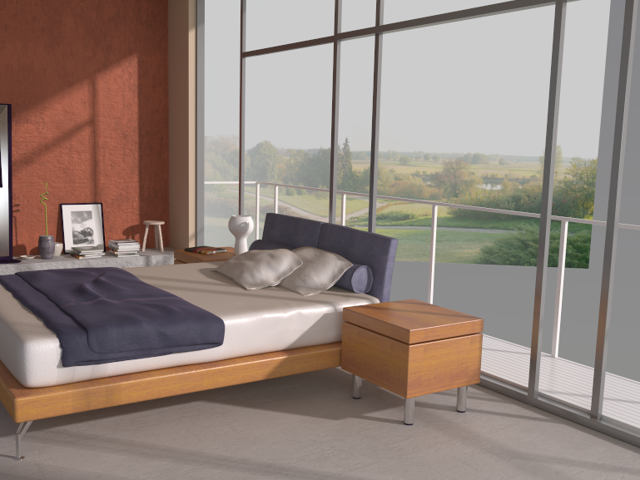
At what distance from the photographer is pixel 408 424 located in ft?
13.5

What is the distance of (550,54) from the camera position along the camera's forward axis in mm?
23854

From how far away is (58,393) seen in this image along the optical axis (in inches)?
142

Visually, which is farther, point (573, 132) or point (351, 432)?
point (573, 132)

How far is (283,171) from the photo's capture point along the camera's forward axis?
25.3 m

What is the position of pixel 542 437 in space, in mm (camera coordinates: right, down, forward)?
(1208, 1072, 3978)

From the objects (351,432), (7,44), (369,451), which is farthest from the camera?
(7,44)

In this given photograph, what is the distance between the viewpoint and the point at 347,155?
24.9m

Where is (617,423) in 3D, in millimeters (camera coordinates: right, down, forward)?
(1646, 1019, 4053)

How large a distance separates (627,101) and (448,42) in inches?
834

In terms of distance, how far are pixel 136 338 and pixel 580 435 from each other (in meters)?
2.46

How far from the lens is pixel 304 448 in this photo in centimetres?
375

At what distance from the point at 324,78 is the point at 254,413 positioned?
2146cm

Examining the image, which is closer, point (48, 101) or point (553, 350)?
point (553, 350)

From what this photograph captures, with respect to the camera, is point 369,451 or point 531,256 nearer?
point 369,451

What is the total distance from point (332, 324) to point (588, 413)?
1.58 meters

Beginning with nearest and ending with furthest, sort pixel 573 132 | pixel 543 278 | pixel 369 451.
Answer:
pixel 369 451 → pixel 543 278 → pixel 573 132

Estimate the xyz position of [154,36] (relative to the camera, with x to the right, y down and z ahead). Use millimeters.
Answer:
(-1889, -2325, 8495)

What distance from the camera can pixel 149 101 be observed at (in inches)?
337

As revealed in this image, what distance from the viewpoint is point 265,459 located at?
361 cm

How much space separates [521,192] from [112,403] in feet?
73.0

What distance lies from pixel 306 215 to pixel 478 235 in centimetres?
587

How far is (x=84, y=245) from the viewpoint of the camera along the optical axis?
8.24 metres
